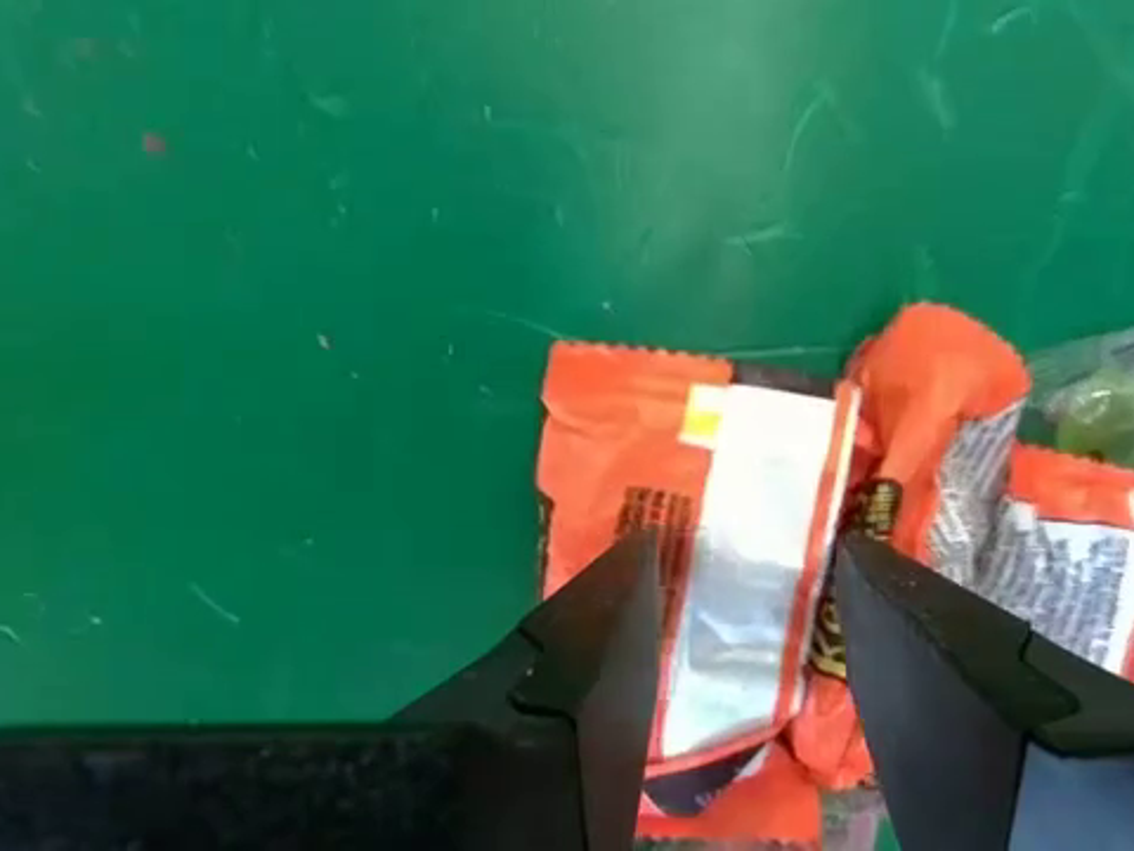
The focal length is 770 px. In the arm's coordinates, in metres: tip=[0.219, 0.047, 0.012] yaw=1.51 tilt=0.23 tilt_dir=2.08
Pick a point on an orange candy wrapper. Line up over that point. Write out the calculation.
Orange candy wrapper: at (700, 445)
Going straight down, the gripper lands at: (751, 564)
Offset right in the picture ≈ -0.006 m
Offset up in the picture ≈ 0.017 m
Picture right, in the arm's axes = (cos(yaw), sin(yaw)) = (cos(1.51), sin(1.51)) = (0.061, 0.998)
Picture up, in the arm's axes = (-sin(yaw), cos(yaw)) = (-0.998, 0.061)
Move = offset right × picture right + offset up × picture up = -0.006 × (0.061, 0.998) + 0.017 × (-0.998, 0.061) = (-0.017, -0.005) m
Target = tip + move = (0.219, 0.047) + (-0.017, -0.005) = (0.202, 0.042) m
Distance to move = √((-0.017)² + (-0.005)²) = 0.018 m
Lined up already (within 0.02 m)? 0.018 < 0.02, so yes
